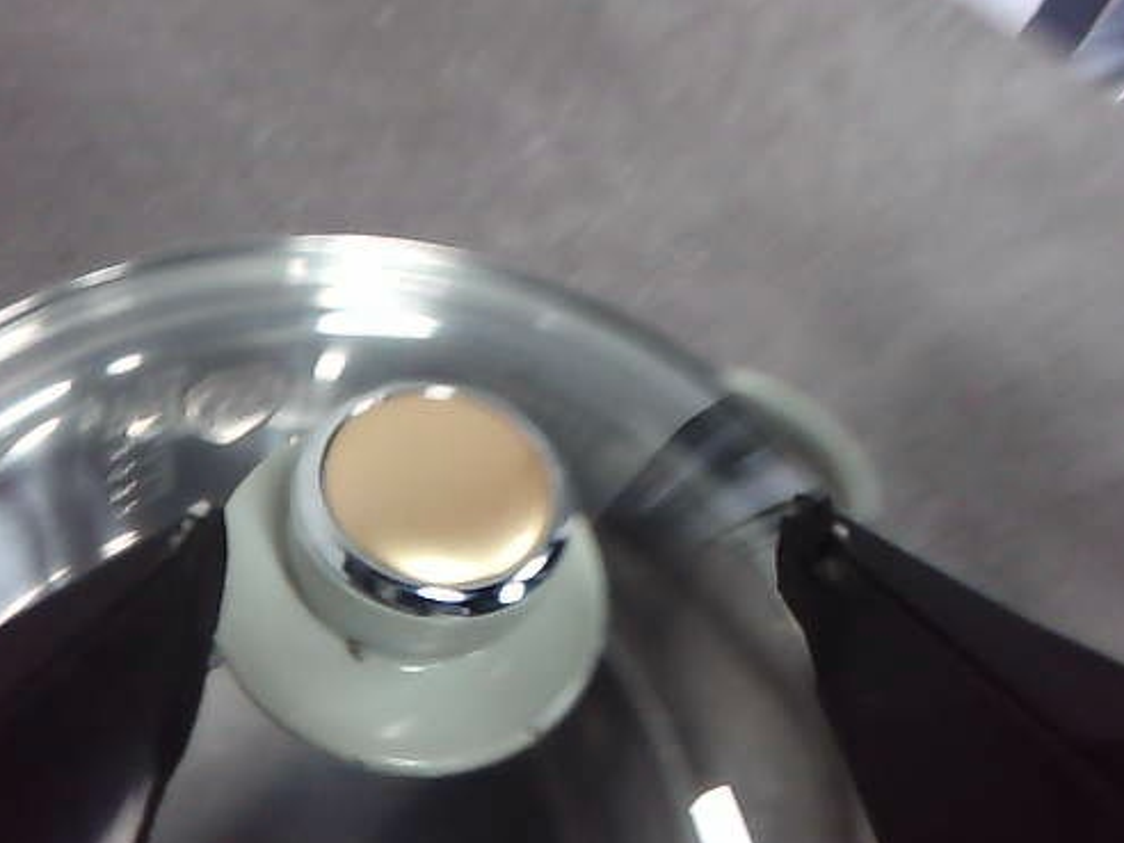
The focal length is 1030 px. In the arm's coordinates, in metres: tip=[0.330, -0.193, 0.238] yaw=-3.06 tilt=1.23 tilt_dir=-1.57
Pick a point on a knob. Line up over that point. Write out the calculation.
Knob: pixel (435, 533)
Going straight down, the gripper lands at: (438, 739)
Offset right in the image ≈ -0.005 m
Offset up in the image ≈ 0.020 m
Image right, in the arm's axes = (cos(yaw), sin(yaw)) = (cos(-3.06), sin(-3.06)) = (-0.997, -0.082)
Image up, in the arm's axes = (-sin(yaw), cos(yaw)) = (0.082, -0.997)
Move = offset right × image right + offset up × image up = -0.005 × (-0.997, -0.082) + 0.020 × (0.082, -0.997) = (0.007, -0.020) m
New position = tip + move = (0.330, -0.193) + (0.007, -0.020) = (0.337, -0.213) m
Length of the move = √(0.007² + (-0.020)²) = 0.021 m
Lined up already (within 0.02 m)? 0.021 ≥ 0.02, so no
